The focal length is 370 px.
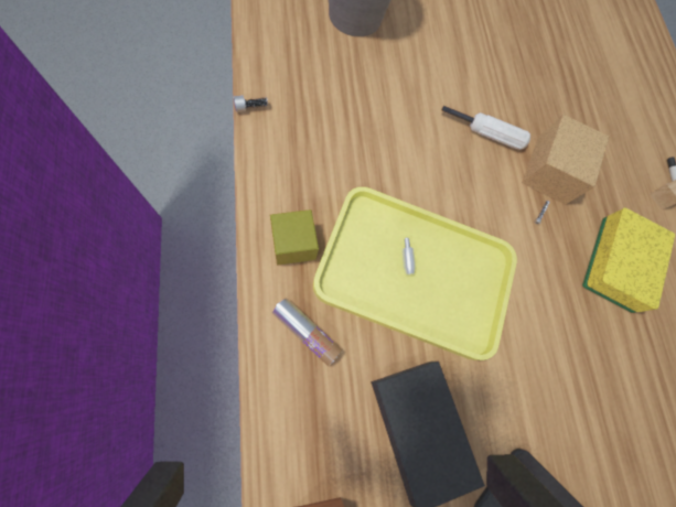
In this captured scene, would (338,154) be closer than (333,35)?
Yes

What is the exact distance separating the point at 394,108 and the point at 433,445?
327 millimetres

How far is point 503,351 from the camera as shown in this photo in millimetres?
342

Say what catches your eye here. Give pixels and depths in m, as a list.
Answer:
- block (293, 237): 0.311 m
- bolt (246, 104): 0.373 m
- tray (441, 283): 0.350 m
- battery (307, 331): 0.307 m
- box (427, 437): 0.291 m
- screwdriver (494, 129): 0.392 m

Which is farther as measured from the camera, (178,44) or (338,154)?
(178,44)

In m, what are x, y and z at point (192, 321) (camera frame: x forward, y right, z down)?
(1.155, -0.452, 0.211)

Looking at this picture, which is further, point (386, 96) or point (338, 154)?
point (386, 96)

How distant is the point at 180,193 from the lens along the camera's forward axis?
4.169ft

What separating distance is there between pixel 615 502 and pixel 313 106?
45.3 cm

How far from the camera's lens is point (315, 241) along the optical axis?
31.2 cm

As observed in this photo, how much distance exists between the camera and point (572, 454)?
32.3 centimetres

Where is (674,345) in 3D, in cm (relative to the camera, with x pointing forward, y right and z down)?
(36.5, 32.5, 8.9)

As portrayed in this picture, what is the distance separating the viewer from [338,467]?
0.975 feet

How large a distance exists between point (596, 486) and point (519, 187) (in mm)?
278

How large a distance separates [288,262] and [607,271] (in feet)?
0.961

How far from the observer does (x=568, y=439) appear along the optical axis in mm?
327

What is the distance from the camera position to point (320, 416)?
12.07 inches

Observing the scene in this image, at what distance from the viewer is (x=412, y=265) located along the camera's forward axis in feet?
1.117
